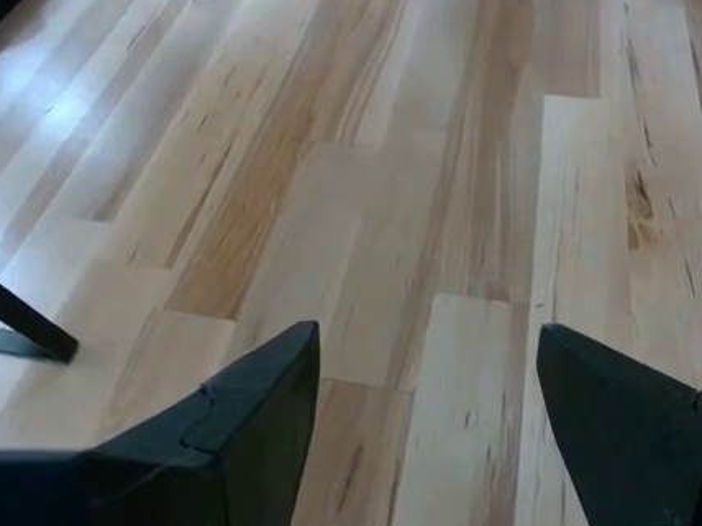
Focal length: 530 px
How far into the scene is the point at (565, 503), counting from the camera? 0.190 m
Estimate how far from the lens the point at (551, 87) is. 0.309 m
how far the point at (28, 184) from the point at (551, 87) 0.312 m
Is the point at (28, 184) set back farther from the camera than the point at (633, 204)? yes
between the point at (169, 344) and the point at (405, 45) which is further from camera the point at (405, 45)
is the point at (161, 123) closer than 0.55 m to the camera yes
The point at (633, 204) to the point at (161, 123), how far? 0.275 m
